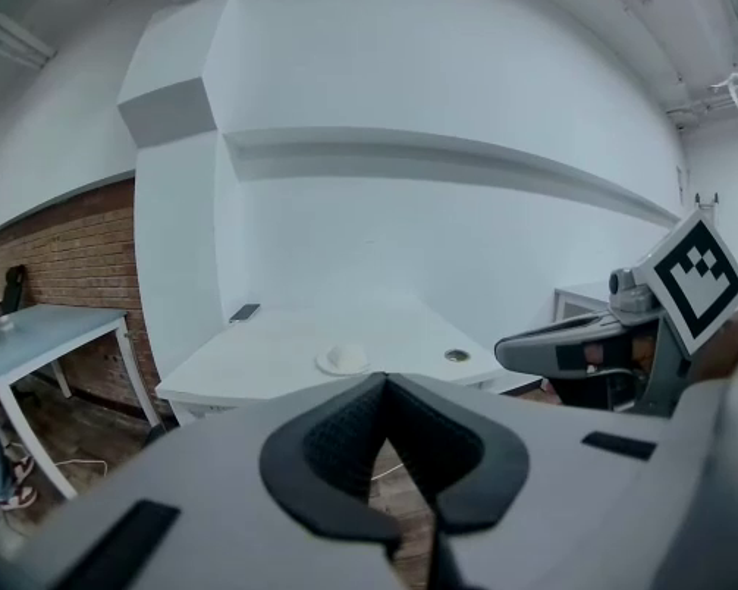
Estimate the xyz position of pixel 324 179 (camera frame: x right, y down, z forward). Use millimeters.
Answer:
(-193, -483, 851)

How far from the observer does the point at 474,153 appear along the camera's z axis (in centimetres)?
86.0

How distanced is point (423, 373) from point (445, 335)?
218 mm

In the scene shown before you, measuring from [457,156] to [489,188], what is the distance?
23.6cm

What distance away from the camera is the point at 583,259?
1.125 m

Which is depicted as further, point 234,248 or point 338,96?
point 234,248

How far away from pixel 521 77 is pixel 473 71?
33.9cm

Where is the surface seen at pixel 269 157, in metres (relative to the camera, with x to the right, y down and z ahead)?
(-0.439, -0.573, 0.798)

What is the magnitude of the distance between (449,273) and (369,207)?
1.623ft

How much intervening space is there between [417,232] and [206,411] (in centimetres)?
96.7

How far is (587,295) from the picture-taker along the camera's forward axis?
940 millimetres

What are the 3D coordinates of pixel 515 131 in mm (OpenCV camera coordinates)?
(684, -752, 733)

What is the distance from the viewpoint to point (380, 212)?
91.2 cm

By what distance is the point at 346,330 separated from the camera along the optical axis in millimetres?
734

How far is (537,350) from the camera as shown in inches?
5.70

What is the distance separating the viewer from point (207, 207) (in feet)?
2.159

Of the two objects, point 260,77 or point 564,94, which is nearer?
point 260,77

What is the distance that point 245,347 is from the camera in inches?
24.09

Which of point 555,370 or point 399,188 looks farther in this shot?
point 399,188

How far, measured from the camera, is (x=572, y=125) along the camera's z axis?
0.753m

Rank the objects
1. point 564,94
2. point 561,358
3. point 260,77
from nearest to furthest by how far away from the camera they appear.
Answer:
point 561,358 → point 260,77 → point 564,94

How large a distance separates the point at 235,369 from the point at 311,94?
3.070 ft

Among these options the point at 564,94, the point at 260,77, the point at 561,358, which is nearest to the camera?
the point at 561,358
